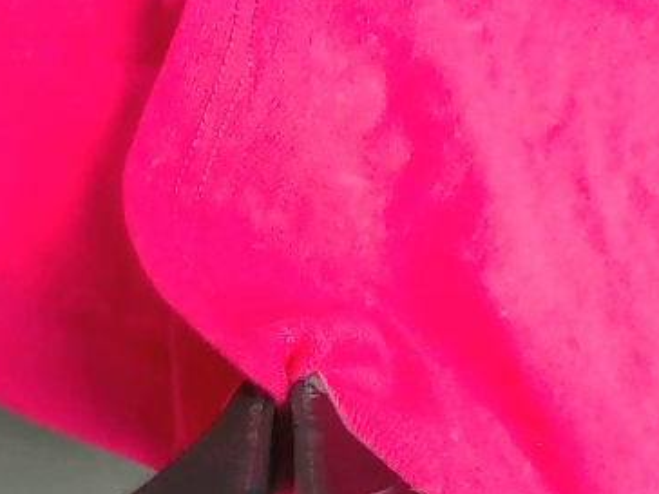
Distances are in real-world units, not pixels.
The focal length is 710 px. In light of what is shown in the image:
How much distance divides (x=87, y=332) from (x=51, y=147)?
0.05 metres

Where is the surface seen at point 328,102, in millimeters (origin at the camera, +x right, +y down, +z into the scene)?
(-1, -40, 200)

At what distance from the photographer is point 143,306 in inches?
6.91

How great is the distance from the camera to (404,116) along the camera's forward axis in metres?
0.21

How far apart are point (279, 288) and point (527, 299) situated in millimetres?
81

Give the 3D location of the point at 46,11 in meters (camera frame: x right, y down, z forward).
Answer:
(-0.069, -0.058, 0.172)

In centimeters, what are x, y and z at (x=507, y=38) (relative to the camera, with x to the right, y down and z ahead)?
(5.6, -6.6, 23.5)

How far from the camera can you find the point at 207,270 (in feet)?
0.58

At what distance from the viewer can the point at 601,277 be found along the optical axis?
0.786ft

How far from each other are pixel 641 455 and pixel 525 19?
149 mm

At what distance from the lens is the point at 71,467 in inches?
7.13

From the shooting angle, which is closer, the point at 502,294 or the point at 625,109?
the point at 502,294

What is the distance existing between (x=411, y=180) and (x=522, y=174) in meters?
0.04

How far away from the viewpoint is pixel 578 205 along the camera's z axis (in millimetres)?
238

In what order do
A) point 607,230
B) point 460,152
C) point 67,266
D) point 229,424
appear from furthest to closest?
point 607,230 > point 460,152 > point 67,266 > point 229,424

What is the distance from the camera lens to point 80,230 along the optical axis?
0.17 meters

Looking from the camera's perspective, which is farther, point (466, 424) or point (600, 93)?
point (600, 93)

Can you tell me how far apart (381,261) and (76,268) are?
3.35 inches

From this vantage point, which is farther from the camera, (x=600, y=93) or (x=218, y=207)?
(x=600, y=93)

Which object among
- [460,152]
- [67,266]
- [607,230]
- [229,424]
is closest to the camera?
[229,424]

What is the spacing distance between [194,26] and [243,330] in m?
0.08

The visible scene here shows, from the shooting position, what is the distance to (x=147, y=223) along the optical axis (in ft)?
0.56

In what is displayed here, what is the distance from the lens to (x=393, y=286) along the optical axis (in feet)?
0.68
